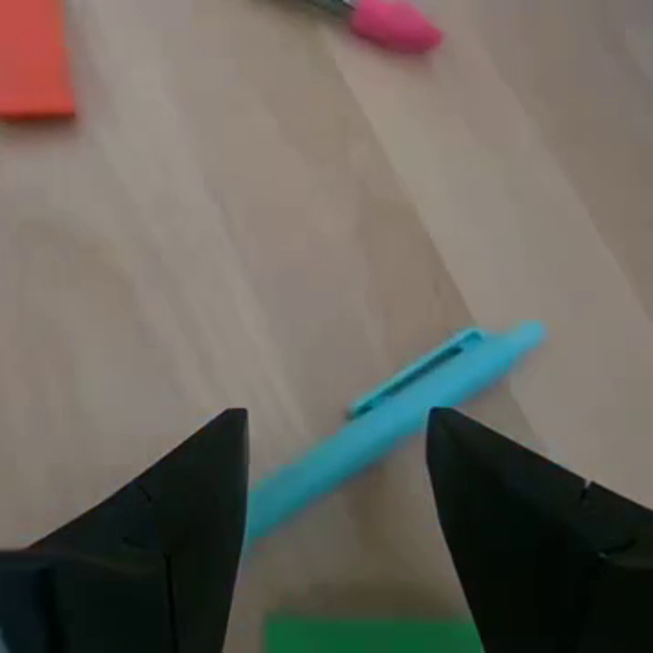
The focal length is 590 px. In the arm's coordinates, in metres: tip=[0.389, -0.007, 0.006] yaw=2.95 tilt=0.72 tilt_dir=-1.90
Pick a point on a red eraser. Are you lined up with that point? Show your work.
Red eraser: at (26, 60)
Spot straight below the gripper: (318, 443)
Offset right in the image ≈ -0.071 m
Offset up in the image ≈ 0.089 m
Image right, in the arm's axes = (cos(yaw), sin(yaw)) = (cos(2.95), sin(2.95)) = (-0.982, 0.190)
Image up, in the arm's axes = (-sin(yaw), cos(yaw)) = (-0.190, -0.982)
Move = offset right × image right + offset up × image up = -0.071 × (-0.982, 0.190) + 0.089 × (-0.190, -0.982) = (0.053, -0.101) m
New position = tip + move = (0.389, -0.007) + (0.053, -0.101) = (0.442, -0.108) m
Distance to move = √(0.053² + (-0.101)²) = 0.114 m
Lined up (within 0.02 m)? 0.114 ≥ 0.02, so no
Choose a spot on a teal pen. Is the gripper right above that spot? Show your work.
Teal pen: at (396, 427)
Spot straight below the gripper: (318, 443)
Offset right in the image ≈ 0.018 m
Offset up in the image ≈ 0.003 m
Image right, in the arm's axes = (cos(yaw), sin(yaw)) = (cos(2.95), sin(2.95)) = (-0.982, 0.190)
Image up, in the arm's axes = (-sin(yaw), cos(yaw)) = (-0.190, -0.982)
Move = offset right × image right + offset up × image up = 0.018 × (-0.982, 0.190) + 0.003 × (-0.190, -0.982) = (-0.018, 0.000) m
New position = tip + move = (0.389, -0.007) + (-0.018, 0.000) = (0.371, -0.007) m
Distance to move = √((-0.018)² + 0.000²) = 0.018 m
Lined up (within 0.02 m)? 0.018 < 0.02, so yes
